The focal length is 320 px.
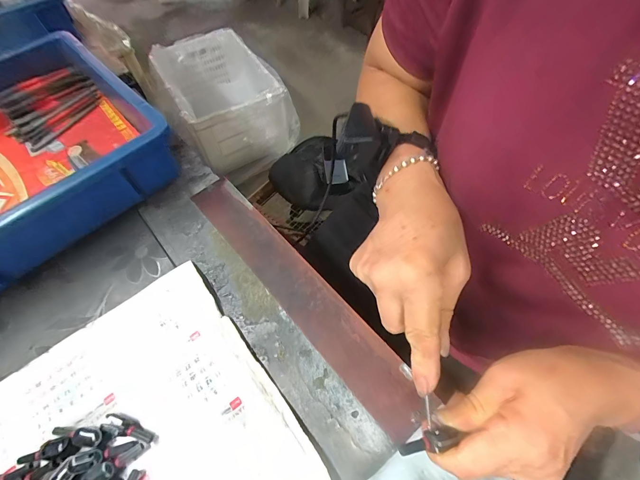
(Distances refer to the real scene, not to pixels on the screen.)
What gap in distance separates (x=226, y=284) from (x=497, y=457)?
251 millimetres

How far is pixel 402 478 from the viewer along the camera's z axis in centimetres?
22.7

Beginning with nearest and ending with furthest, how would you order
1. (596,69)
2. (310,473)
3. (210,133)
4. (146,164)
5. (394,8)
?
(596,69), (310,473), (394,8), (146,164), (210,133)

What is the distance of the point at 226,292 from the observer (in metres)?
0.313

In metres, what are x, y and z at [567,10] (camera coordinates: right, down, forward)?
(0.125, -0.116, 0.159)

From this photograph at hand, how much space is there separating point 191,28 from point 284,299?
8.232ft

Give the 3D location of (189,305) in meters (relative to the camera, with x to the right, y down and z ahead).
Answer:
(-0.125, 0.063, 0.302)

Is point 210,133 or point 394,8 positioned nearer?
point 394,8

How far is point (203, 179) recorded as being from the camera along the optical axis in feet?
1.278

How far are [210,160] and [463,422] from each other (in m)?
1.164

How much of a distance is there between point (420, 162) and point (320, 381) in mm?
200

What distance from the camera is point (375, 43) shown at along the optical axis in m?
0.330

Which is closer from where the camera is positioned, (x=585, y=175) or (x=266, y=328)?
(x=585, y=175)

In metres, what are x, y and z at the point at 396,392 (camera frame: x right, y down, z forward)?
(0.064, 0.127, 0.261)

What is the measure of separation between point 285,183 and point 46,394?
2.055ft

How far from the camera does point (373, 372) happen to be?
0.272 meters

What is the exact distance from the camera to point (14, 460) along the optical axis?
0.247m

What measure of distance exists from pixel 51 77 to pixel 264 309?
1.522 feet

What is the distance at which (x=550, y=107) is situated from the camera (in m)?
0.181

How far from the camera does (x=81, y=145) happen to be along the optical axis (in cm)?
41.9

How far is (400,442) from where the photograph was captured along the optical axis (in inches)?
9.59

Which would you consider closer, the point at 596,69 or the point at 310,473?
the point at 596,69

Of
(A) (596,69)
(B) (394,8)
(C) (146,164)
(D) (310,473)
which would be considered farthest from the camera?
(C) (146,164)
